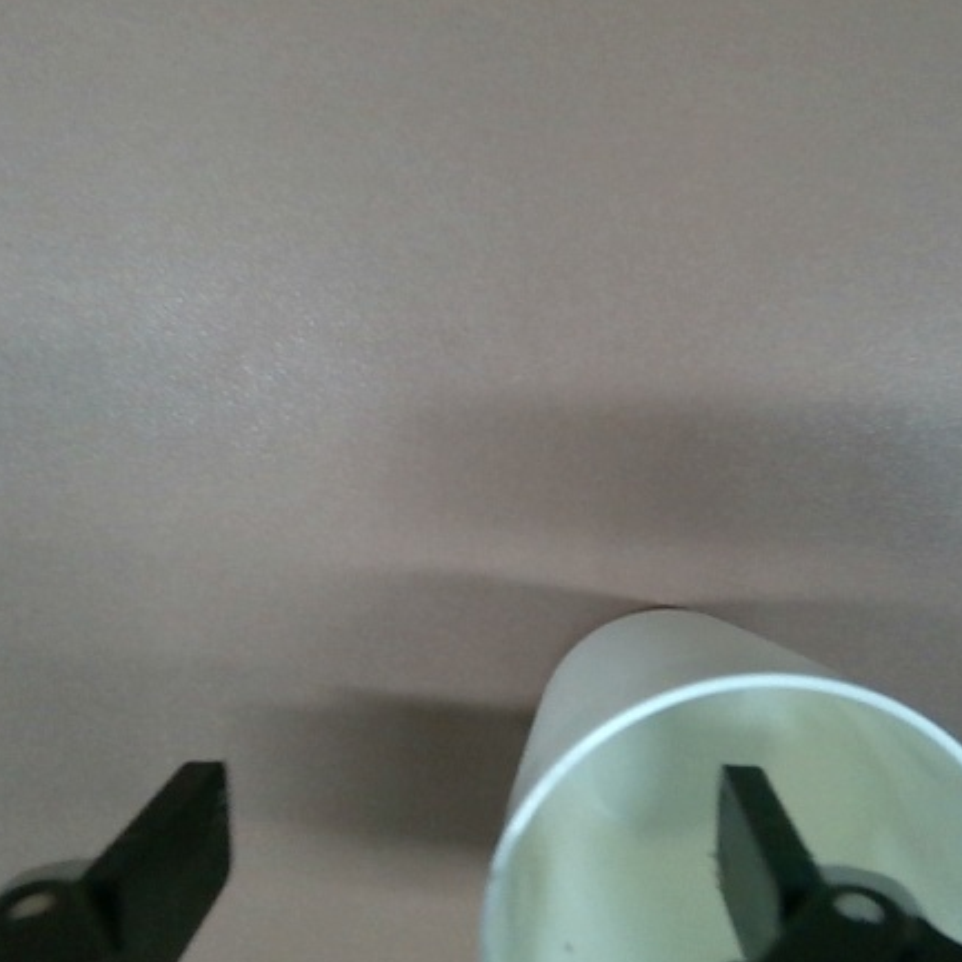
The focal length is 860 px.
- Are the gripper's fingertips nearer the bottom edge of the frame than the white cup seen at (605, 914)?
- No.
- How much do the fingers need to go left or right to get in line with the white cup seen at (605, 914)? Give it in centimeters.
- Right: 2.6 centimeters.
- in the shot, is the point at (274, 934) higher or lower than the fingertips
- Lower.
